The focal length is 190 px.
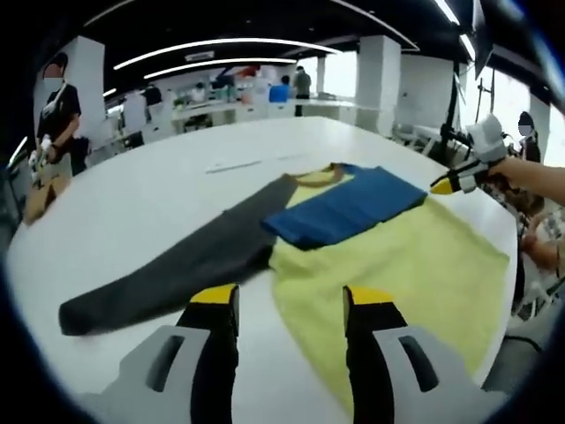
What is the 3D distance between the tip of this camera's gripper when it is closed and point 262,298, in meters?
0.060

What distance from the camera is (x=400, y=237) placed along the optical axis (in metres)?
0.228

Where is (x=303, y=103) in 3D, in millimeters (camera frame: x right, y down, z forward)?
(181, -1470, 2333)

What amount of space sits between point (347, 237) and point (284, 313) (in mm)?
122

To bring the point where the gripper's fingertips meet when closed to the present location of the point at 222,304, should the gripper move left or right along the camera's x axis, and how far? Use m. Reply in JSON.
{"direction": "left", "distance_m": 0.032}

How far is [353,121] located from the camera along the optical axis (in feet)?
9.383

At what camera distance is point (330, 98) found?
12.048 feet

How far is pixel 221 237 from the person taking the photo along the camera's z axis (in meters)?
0.226

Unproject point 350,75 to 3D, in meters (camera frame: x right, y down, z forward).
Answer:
(1.621, -3.613, 3.959)

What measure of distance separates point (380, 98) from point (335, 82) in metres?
1.909

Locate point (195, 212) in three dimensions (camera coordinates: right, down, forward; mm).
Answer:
(-151, 6, 273)

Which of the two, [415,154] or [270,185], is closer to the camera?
[270,185]

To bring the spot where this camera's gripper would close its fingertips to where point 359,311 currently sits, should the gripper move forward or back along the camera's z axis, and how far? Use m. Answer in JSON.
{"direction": "back", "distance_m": 0.048}

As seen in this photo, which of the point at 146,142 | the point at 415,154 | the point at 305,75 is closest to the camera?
the point at 415,154

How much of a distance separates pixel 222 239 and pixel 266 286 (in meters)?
0.085

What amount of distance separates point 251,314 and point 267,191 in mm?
213

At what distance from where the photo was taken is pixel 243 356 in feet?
0.384

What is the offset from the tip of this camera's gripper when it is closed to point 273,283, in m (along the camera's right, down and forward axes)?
(-0.015, 0.026, 0.055)

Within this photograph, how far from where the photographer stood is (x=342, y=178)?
14.08 inches

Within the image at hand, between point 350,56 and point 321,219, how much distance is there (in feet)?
18.486

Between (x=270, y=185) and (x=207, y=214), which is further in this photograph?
(x=270, y=185)

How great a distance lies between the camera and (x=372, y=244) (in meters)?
0.218

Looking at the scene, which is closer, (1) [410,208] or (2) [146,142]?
(1) [410,208]

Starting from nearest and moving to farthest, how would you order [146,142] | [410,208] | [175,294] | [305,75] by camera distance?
[175,294]
[410,208]
[146,142]
[305,75]

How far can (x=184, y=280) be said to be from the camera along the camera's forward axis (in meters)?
0.167

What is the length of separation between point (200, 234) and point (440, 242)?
1.141 ft

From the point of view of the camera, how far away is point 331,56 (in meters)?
4.181
